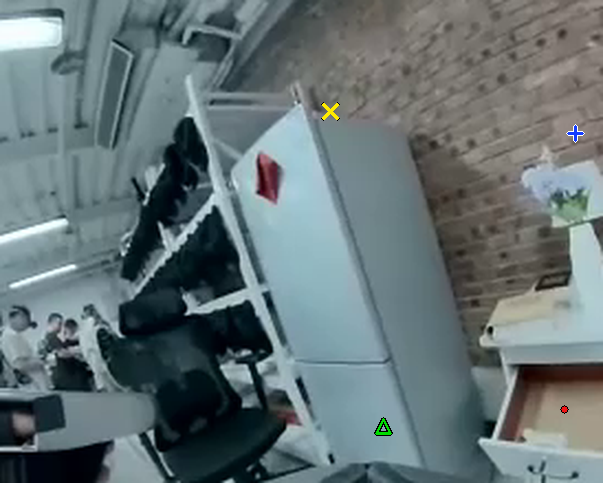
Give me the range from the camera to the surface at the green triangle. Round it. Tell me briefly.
Roughly 97 centimeters.
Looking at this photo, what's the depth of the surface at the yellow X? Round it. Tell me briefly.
Close to 155 centimeters.
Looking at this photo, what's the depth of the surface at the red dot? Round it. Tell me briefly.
It's about 55 centimeters away.
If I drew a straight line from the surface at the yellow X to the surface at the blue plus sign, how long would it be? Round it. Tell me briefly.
Roughly 104 centimeters.
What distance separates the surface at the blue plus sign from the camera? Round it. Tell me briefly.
82 centimeters or so.
